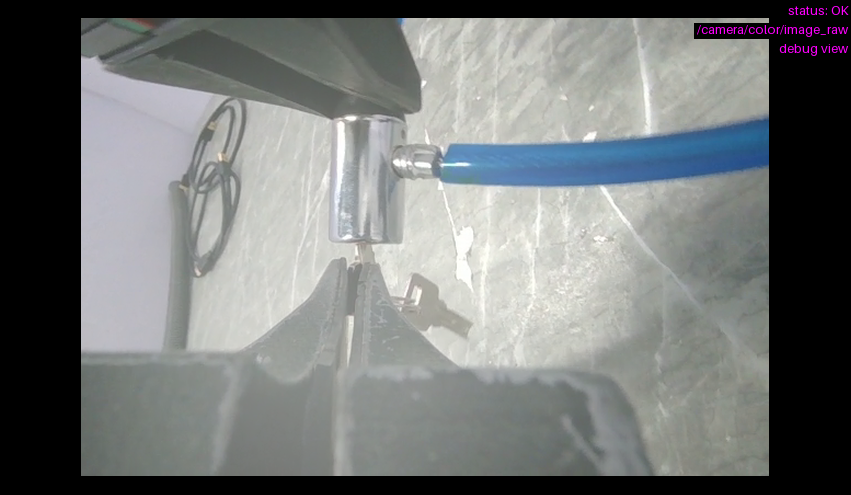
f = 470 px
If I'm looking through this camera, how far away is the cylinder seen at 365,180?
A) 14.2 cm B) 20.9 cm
A)
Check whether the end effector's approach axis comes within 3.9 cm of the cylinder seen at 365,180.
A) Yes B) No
A)
